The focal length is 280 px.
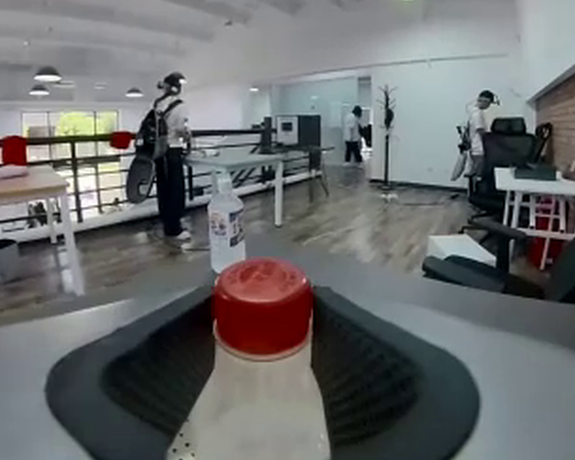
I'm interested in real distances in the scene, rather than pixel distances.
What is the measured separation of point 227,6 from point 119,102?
9.637 feet

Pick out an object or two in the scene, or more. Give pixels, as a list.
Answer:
- bottle [261, 425]

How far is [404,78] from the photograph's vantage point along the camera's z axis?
4.234 meters

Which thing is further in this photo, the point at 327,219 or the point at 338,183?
the point at 338,183

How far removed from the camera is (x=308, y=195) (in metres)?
4.532

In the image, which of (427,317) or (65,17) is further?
(65,17)

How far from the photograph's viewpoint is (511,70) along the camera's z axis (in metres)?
3.211

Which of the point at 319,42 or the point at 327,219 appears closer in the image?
the point at 327,219

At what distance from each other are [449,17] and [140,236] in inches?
212.29

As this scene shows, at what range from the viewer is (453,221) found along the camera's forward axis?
316.6 cm

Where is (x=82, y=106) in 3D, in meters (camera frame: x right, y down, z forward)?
(-4.151, -2.256, 4.451)

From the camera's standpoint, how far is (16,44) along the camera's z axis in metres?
3.383

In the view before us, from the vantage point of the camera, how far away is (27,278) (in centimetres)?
166.5

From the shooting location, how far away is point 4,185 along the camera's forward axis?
1223mm

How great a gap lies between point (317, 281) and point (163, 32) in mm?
5954

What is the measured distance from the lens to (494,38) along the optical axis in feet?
10.335

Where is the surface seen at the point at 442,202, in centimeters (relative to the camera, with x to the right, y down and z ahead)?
(224.1, -30.7, 391.0)

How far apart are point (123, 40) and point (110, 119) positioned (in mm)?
1671
